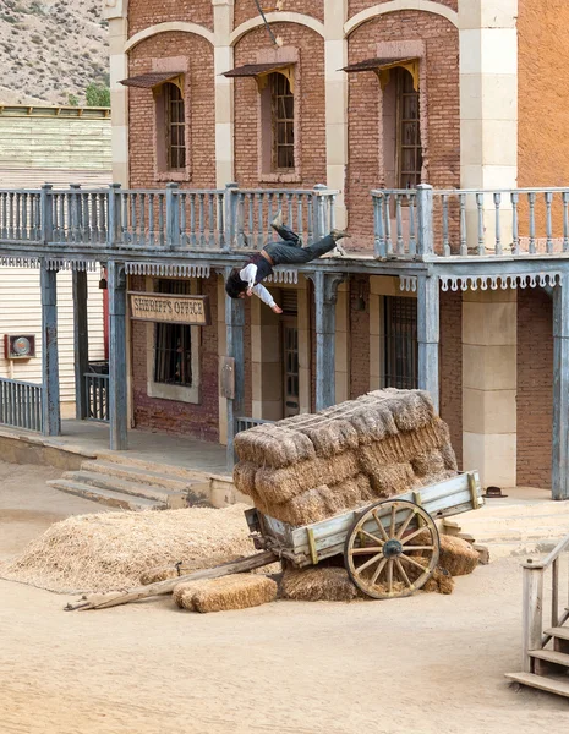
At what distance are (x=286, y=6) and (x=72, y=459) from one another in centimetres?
777

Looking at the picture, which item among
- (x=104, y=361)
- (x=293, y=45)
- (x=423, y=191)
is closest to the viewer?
(x=423, y=191)

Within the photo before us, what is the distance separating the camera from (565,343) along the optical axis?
74.2 feet

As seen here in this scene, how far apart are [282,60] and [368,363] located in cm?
464

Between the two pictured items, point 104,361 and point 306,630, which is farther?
point 104,361

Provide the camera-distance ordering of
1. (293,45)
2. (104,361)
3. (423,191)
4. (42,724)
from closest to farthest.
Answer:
(42,724), (423,191), (293,45), (104,361)

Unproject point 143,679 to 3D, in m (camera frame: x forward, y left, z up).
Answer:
(15.27, 1.20, -2.66)

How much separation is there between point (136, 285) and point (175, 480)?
5.76 metres

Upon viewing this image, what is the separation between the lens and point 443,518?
2114 cm

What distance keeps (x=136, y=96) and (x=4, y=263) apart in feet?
11.7

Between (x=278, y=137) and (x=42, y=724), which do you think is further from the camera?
(x=278, y=137)

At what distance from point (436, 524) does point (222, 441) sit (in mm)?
7931

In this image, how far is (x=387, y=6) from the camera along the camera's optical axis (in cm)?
2412

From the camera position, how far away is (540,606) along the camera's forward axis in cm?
1538

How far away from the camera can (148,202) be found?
26.2 meters

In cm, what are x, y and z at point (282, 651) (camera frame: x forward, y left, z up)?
(1659, 2, -263)

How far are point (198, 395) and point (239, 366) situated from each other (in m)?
4.11

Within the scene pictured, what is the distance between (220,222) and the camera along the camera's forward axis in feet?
82.7

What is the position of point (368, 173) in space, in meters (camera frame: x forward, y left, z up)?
(24.75, -1.16, 2.67)

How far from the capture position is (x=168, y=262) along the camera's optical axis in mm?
26047

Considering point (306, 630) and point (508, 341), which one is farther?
point (508, 341)

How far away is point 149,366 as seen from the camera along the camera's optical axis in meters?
30.2

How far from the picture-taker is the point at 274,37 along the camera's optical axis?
26.3m
